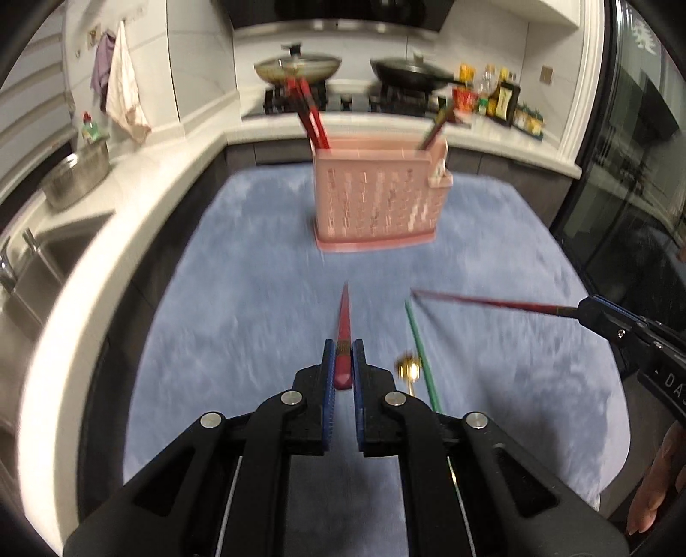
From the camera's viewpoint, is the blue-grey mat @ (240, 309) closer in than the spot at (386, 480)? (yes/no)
no
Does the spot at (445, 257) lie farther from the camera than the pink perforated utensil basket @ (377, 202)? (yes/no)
yes
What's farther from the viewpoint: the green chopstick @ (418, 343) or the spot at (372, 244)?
spot at (372, 244)
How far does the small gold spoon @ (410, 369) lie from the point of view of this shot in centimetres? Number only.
25.1
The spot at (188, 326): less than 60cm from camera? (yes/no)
yes
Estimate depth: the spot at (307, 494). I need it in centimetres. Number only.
17.8
